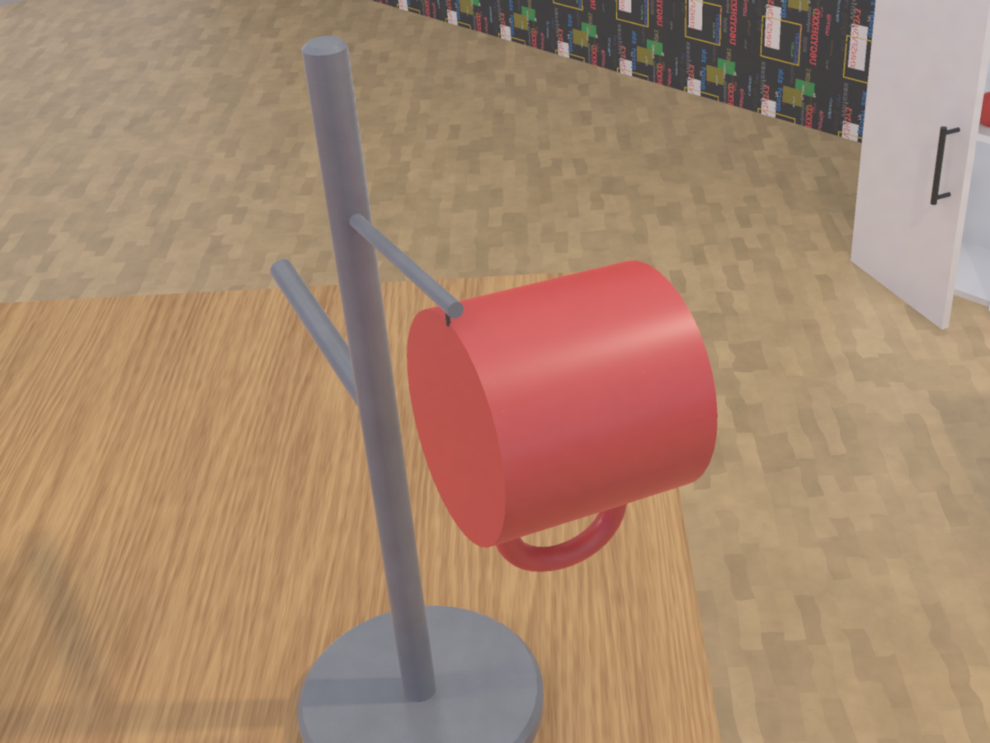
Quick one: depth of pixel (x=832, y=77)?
288.7 cm
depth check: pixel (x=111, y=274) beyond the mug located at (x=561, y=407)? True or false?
true
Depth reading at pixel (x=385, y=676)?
66.0 cm
